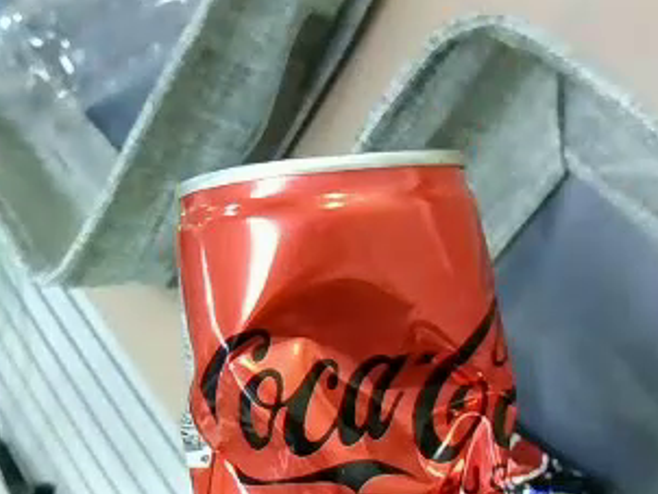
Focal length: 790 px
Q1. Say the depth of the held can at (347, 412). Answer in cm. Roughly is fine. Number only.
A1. 10

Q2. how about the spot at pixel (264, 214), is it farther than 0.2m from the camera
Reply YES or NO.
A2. NO

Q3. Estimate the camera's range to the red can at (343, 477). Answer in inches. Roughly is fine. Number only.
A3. 4

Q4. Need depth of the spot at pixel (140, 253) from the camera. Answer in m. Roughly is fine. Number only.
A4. 0.37

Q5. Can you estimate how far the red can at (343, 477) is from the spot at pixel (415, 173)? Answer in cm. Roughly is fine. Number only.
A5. 4

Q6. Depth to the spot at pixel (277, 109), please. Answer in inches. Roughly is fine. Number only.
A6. 14

